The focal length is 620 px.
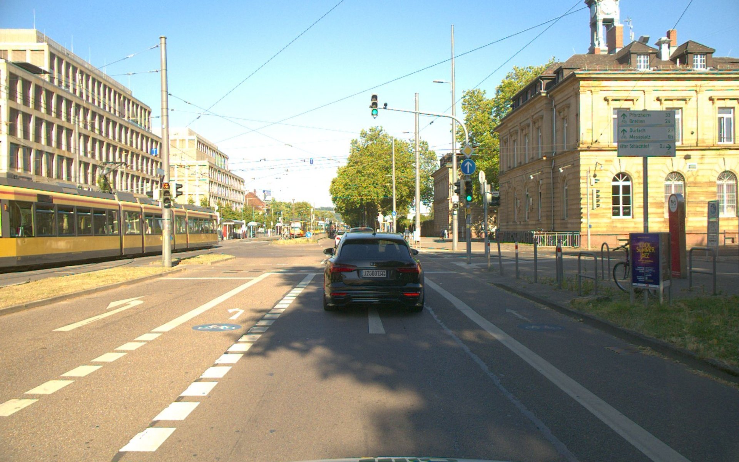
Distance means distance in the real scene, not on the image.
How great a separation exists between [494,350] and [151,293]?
30.3ft

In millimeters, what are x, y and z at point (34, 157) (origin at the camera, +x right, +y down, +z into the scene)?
(-40416, -7888, 73728)

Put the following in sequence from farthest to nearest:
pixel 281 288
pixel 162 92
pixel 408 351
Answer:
pixel 162 92 > pixel 281 288 > pixel 408 351

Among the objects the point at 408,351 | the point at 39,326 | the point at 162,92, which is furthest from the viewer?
the point at 162,92

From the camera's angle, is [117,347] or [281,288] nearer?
[117,347]

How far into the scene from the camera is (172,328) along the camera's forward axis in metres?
9.42

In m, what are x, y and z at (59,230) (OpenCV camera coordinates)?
(-13.01, 0.14, 25.62)

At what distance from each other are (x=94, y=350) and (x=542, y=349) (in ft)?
18.5

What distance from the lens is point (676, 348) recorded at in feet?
24.8

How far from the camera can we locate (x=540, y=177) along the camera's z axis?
45.1m

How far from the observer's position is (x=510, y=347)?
8026 millimetres

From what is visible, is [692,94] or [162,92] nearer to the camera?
[162,92]

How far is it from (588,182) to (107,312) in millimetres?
31048

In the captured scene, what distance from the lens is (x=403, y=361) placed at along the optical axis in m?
7.32

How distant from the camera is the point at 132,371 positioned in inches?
261

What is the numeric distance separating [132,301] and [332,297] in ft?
16.2

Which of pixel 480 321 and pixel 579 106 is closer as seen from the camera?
pixel 480 321

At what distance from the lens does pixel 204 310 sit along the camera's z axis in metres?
11.6

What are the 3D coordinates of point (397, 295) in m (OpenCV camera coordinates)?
(0.38, 1.09, 10.49)

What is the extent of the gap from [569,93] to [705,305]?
32.4 metres

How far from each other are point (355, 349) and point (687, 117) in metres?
37.9

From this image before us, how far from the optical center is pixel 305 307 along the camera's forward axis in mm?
11986

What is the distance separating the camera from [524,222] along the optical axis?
49485 millimetres
